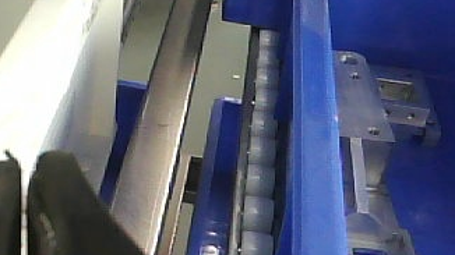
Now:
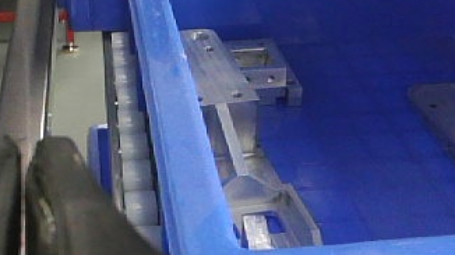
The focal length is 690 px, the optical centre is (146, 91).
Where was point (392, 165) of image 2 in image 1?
out of view
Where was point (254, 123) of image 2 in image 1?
[385, 161]
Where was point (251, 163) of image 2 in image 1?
[373, 198]
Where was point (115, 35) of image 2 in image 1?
[264, 32]
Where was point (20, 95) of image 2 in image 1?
[167, 81]
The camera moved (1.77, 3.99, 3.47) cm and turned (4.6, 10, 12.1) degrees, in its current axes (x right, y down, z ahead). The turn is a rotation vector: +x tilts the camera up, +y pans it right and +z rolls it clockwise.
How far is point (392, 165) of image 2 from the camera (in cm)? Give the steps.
In image 1: out of view, so can't triangulate
Depth by eye ≈ 46.9 cm
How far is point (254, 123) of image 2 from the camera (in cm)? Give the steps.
In image 1: (385, 161)
Lens distortion: small
With the camera's turn undone = (385, 161) rotated by (-4.6, -10, -12.1) degrees = (273, 175)
Disparity in y = 175 − 123 = 52 px
Pixels from centre = 175 − 91 = 84 px
Depth = (focal length × move down − pixels from centre × move ahead) ÷ disparity = (690 × 3.99 − 84 × 3.47) ÷ 52 = (2753.1 − 291.48) ÷ 52 = 2461.62 ÷ 52 = 47.3 cm
